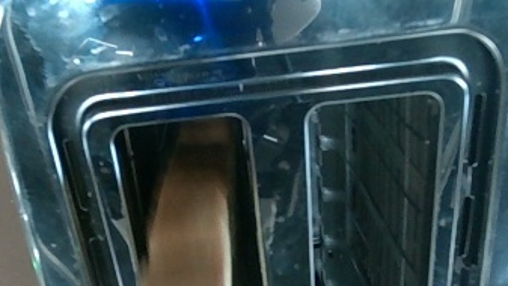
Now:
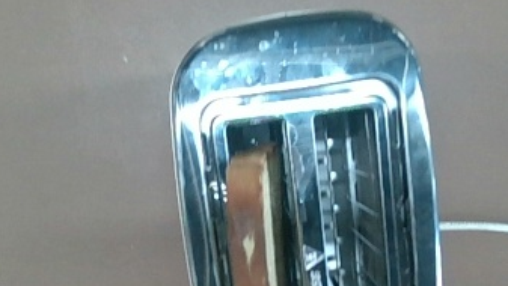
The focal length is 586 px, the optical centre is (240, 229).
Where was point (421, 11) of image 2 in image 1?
out of view
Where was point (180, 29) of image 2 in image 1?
out of view
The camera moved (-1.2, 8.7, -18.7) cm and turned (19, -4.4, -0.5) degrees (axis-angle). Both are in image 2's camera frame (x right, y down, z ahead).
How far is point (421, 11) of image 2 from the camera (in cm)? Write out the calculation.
Match in image 1: out of view, so can't triangulate
Depth by eye ≈ 50.6 cm
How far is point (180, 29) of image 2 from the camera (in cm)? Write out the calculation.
Match in image 1: out of view, so can't triangulate
Depth by eye ≈ 51.2 cm
